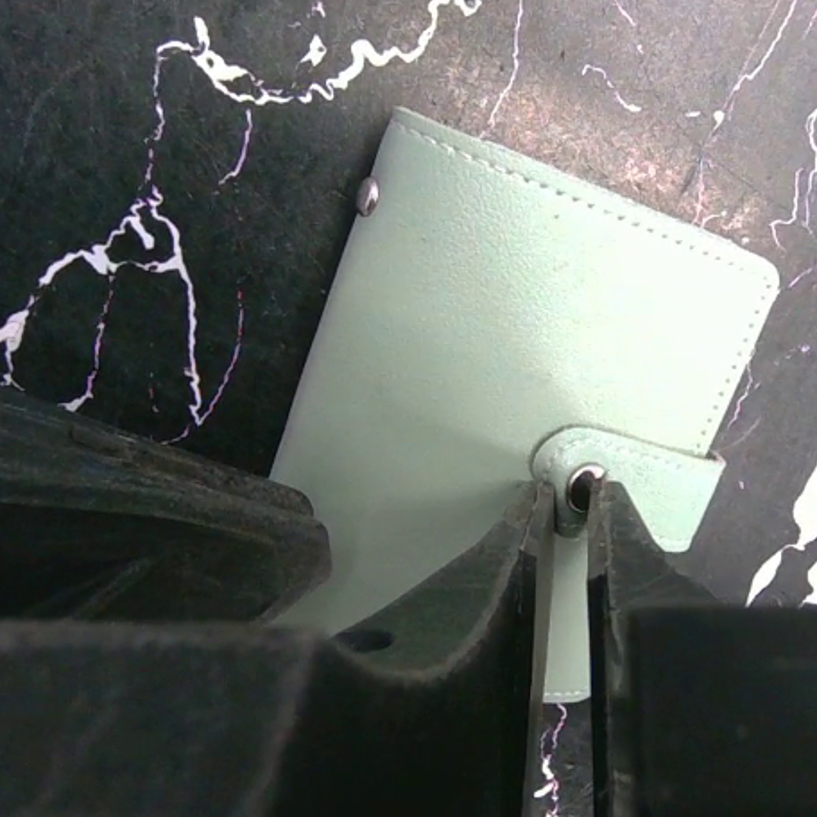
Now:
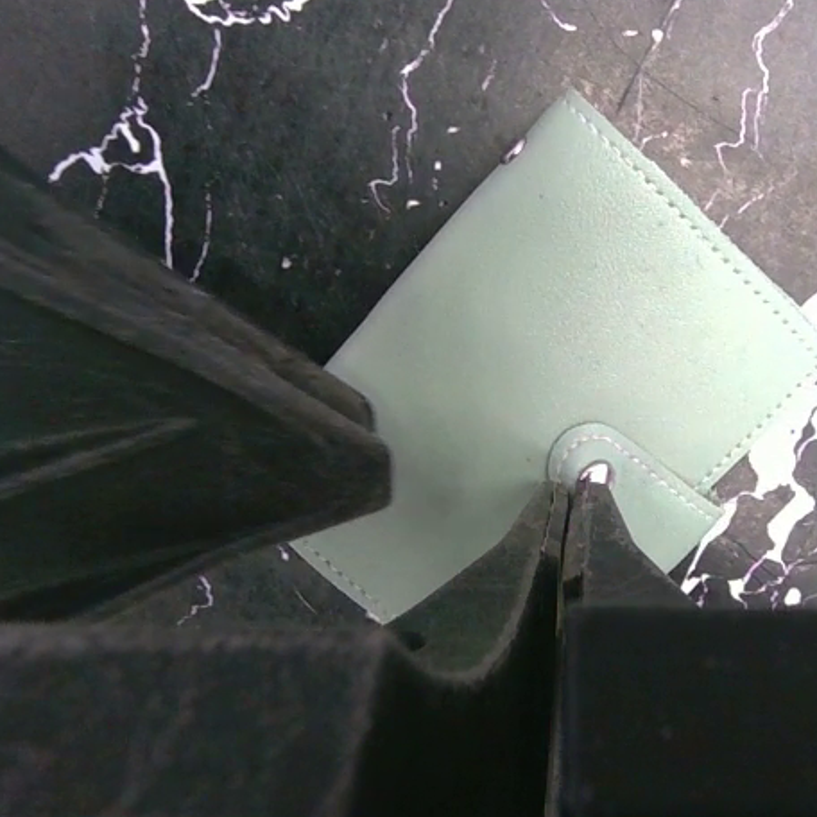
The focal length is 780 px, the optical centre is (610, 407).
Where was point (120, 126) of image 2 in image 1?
[130, 219]
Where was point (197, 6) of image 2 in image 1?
[224, 82]
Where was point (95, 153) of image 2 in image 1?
[98, 251]
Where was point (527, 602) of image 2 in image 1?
on the gripper
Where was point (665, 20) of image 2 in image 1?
[726, 102]
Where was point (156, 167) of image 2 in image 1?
[176, 264]
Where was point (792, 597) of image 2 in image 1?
out of view
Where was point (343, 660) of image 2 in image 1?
on the gripper
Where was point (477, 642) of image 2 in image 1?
on the gripper
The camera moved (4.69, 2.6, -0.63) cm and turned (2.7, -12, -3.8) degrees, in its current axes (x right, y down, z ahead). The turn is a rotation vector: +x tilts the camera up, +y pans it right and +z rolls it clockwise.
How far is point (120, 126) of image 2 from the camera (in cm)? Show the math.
In image 1: (130, 219)
Lens distortion: small
Without the rotation = (130, 219) rotated by (-2.7, 12, 3.8) degrees = (346, 250)
Disparity in x = 346 − 120 = 226 px
Pixels from centre = 346 − 610 = -264 px
Depth = (focal length × move right − pixels from centre × move ahead) / disparity = (780 × 4.69 − (-264) × (-0.63)) / 226 = (3658.2 − 166.32) / 226 = 3491.88 / 226 = 15.5 cm
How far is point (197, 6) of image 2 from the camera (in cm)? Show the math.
In image 1: (224, 82)
Lens distortion: small
Without the rotation = (224, 82) rotated by (-2.7, 12, 3.8) degrees = (434, 128)
Disparity in x = 434 − 197 = 237 px
Pixels from centre = 434 − 610 = -176 px
Depth = (focal length × move right − pixels from centre × move ahead) / disparity = (780 × 4.69 − (-176) × (-0.63)) / 237 = (3658.2 − 110.88) / 237 = 3547.32 / 237 = 15.0 cm
